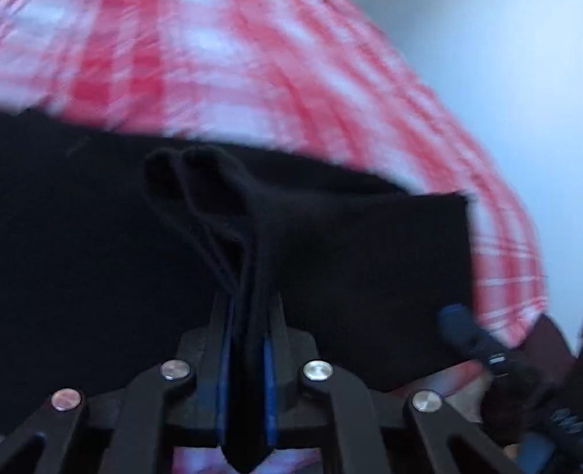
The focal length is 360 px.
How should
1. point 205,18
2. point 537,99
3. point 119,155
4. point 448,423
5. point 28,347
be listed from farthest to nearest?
1. point 537,99
2. point 205,18
3. point 119,155
4. point 28,347
5. point 448,423

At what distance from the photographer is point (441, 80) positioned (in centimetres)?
164.0

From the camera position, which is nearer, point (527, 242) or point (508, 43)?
point (527, 242)

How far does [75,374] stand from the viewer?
0.108m

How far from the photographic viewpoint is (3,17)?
0.567 ft

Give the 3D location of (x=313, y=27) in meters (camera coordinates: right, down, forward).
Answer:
(0.045, -0.346, 0.519)

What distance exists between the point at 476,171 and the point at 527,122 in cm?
112.2

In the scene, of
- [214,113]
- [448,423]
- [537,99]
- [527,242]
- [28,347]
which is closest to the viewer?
[448,423]

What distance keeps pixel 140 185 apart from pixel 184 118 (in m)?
0.079

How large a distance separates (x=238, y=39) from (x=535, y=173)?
1450 mm

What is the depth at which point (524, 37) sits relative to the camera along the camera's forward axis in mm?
1202

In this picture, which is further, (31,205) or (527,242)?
(527,242)

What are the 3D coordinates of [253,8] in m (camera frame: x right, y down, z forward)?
(-0.045, -0.321, 0.423)

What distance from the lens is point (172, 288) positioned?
5.58 inches

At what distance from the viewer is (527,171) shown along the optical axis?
50.70 inches

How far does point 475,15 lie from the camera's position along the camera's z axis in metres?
1.406

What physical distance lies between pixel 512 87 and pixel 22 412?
1.830 m

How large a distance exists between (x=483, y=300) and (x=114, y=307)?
0.362 meters

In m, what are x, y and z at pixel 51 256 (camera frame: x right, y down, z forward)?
(-0.096, 0.009, 0.119)

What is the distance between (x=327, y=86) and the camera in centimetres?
35.3

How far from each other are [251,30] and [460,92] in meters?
1.577

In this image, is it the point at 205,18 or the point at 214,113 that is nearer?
the point at 214,113

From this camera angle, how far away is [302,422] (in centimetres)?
6.8
